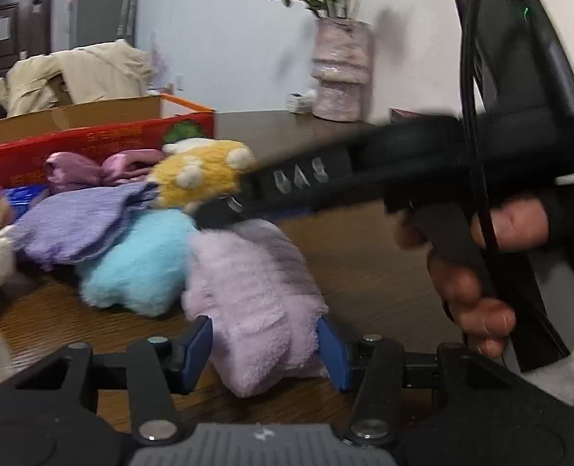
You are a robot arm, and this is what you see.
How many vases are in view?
There is one vase in view.
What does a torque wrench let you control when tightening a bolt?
How much turning force is applied
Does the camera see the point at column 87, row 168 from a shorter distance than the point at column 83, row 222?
Nope
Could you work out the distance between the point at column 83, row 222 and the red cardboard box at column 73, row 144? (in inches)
About 6.8 in, straight-line.
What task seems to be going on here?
Grippers seem to be picking up soft items from a pile on a table.
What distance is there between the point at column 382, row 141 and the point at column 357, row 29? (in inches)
Approximately 28.3 in.
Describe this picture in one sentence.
A black gripper holds a bunched-up pale pink cloth over a wooden table, with a pile of colorful soft items, a red-sided box and a vase behind it, and a hand gripping a black device on the right.
